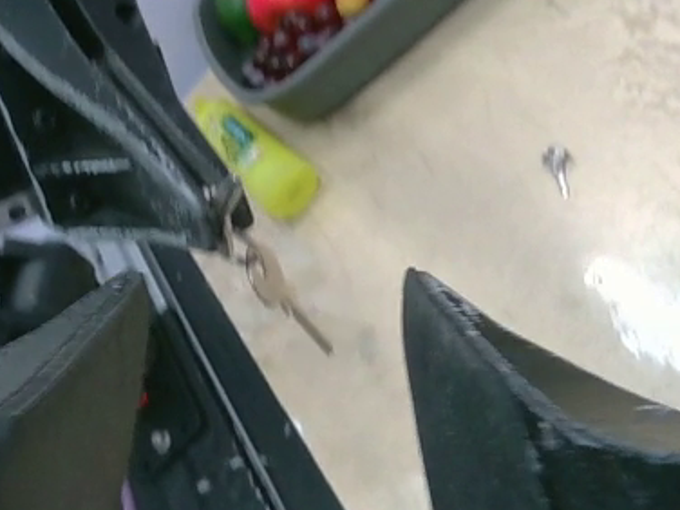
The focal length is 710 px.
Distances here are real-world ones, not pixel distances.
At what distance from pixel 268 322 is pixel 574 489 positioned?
0.46 meters

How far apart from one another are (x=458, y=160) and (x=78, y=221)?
1.028ft

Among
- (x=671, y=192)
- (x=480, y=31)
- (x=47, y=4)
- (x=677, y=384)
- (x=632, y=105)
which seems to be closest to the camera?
(x=47, y=4)

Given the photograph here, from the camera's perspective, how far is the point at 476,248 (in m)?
0.45

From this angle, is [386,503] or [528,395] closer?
[528,395]

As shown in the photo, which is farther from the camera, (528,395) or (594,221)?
(594,221)

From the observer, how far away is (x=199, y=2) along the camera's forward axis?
67.0 cm

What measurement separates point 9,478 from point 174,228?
12.6 cm

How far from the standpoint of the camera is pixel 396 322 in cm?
45.6

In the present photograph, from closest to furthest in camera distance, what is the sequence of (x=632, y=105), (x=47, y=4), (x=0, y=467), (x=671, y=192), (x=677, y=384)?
(x=0, y=467) → (x=47, y=4) → (x=677, y=384) → (x=671, y=192) → (x=632, y=105)

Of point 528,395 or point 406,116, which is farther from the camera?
point 406,116

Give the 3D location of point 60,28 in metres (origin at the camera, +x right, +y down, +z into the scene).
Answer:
(-0.082, -0.066, 0.198)

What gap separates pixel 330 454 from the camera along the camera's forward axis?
0.44 m

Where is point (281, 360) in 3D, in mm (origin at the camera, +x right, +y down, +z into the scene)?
(-41, 72, 497)

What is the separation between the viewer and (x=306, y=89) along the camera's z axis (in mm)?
540

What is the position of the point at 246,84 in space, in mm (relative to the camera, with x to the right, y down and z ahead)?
(-79, -144, 588)

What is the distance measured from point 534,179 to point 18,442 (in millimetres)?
405

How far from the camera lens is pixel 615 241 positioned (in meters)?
0.40

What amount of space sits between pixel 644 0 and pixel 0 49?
15.79 inches

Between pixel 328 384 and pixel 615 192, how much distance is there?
0.21m

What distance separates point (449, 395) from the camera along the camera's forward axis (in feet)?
0.36

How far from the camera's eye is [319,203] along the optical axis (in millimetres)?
546

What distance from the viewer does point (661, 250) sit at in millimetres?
381
